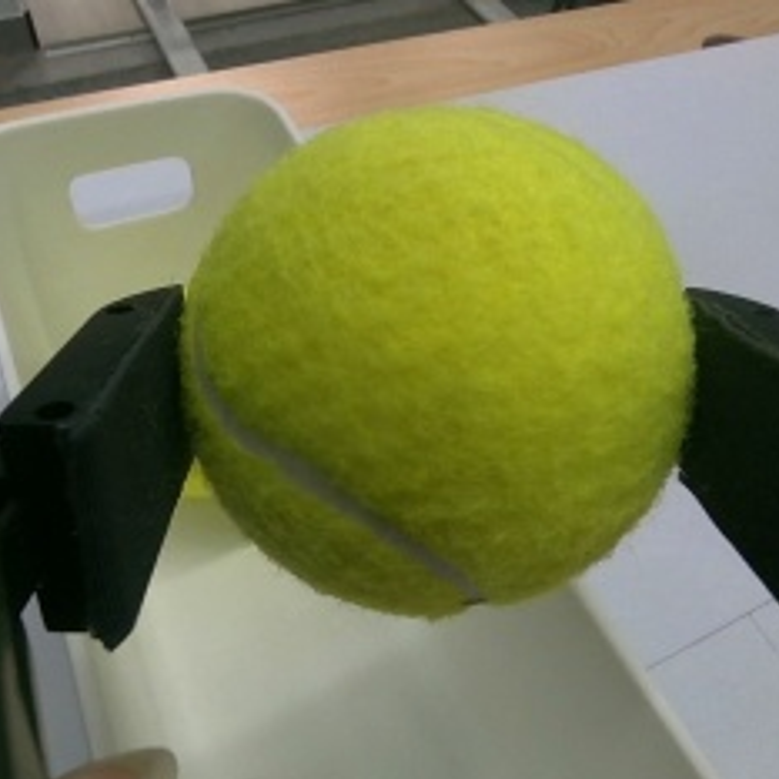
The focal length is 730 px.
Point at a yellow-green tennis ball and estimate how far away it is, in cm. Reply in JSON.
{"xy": [439, 342], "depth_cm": 6.5}
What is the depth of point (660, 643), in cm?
23.5
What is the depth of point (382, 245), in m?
0.066
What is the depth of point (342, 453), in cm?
6.8
